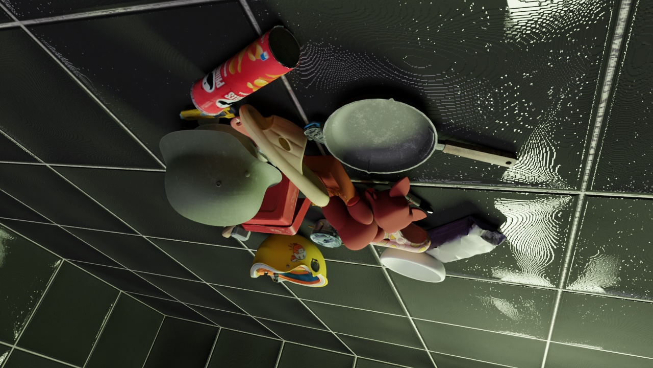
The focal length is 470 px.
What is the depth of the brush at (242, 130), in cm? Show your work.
Edges: (237, 116), (274, 166)
Physical span across the view: about 12.8 cm
Span in the image = sqrt((274 - 237)^2 + (166 - 116)^2) = 62 px
Depth = focal length * physical span / span in the image = 470 * 12.8 / 62 = 97.0 cm
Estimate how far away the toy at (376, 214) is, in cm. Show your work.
Edges: (323, 214), (427, 214)
Physical span across the view: about 22.6 cm
Span in the image = 427 - 323 = 104 px
Depth = focal length * physical span / span in the image = 470 * 22.6 / 104 = 102.1 cm
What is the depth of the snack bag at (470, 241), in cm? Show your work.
Edges: (426, 253), (502, 233)
Physical span across the view: about 18.8 cm
Span in the image = sqrt((502 - 426)^2 + (253 - 233)^2) = 79 px
Depth = focal length * physical span / span in the image = 470 * 18.8 / 79 = 111.8 cm
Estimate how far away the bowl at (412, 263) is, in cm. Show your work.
Edges: (379, 257), (445, 272)
Physical span across the view: about 18.2 cm
Span in the image = sqrt((445 - 379)^2 + (272 - 257)^2) = 68 px
Depth = focal length * physical span / span in the image = 470 * 18.2 / 68 = 125.8 cm
